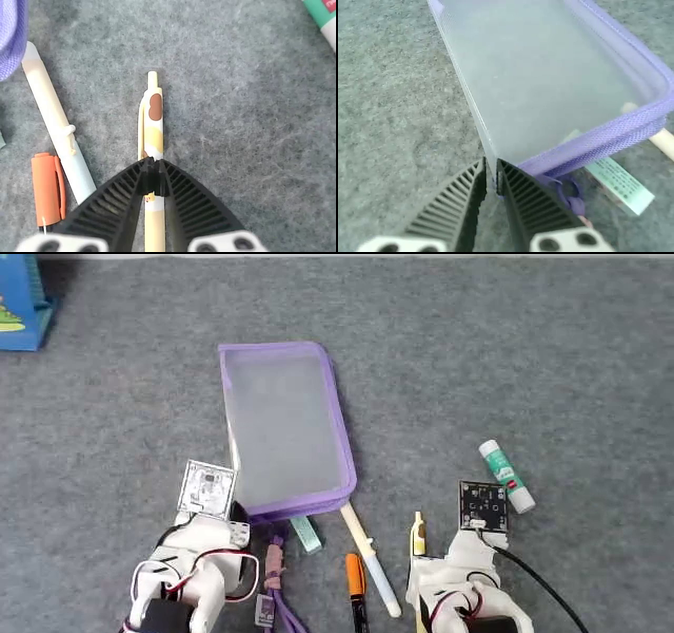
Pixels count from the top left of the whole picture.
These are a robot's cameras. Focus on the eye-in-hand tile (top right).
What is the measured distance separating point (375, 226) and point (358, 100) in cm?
10.2

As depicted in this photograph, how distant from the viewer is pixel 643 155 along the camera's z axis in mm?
164

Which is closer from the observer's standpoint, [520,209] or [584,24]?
[520,209]

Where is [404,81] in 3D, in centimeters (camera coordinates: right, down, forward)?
(-8.5, -3.8, 20.1)

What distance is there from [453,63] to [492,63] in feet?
0.112

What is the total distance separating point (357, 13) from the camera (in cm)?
24.1

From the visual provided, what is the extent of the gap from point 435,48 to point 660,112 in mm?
181

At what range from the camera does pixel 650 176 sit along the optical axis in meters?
0.158

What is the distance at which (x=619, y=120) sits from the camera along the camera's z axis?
0.133 metres

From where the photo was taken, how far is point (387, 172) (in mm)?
169

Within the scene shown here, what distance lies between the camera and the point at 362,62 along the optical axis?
21.3 centimetres

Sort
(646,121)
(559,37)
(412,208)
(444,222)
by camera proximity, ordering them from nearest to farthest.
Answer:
1. (444,222)
2. (646,121)
3. (412,208)
4. (559,37)

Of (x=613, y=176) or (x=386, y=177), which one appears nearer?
(x=613, y=176)

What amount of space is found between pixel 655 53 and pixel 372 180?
9.53 inches

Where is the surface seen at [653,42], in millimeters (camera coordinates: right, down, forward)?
(127, -72, 203)

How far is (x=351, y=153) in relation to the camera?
0.176 metres

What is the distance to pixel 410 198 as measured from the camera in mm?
160

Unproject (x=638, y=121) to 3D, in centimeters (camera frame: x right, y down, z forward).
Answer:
(7.4, -0.3, 13.1)

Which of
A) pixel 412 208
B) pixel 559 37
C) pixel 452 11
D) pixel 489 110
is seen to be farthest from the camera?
pixel 452 11

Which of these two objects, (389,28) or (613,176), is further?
(389,28)

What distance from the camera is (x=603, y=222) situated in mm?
147

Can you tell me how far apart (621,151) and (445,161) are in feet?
0.407

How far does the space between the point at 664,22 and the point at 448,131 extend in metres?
0.213
